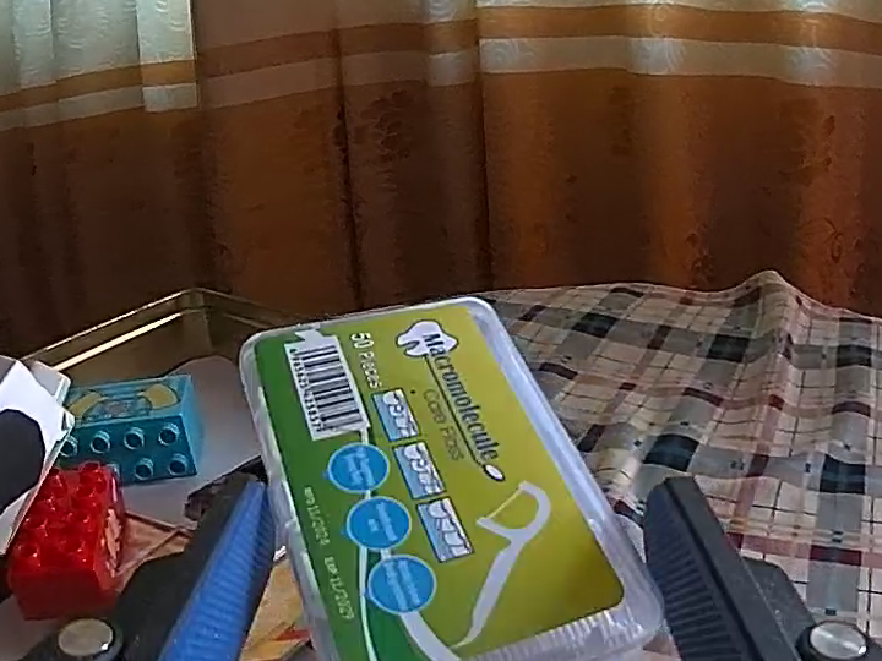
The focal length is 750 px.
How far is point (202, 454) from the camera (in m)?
0.327
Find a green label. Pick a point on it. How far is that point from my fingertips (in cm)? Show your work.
Where the fingertips would meet: at (462, 502), depth ≈ 12.9 cm
Green label: at (450, 542), depth ≈ 10.7 cm
Ahead = object depth - fingertip depth = 10.7 - 12.9 = -2.2 cm
Right of the fingertips ≈ -0.2 cm
Down from the fingertips ≈ 0.0 cm
Total distance = √(ahead² + right² + down²) = √((-2.2)² + (-0.2)² + 0.0²) = 2.2 cm
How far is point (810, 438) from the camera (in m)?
0.316
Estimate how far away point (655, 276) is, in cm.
71.5
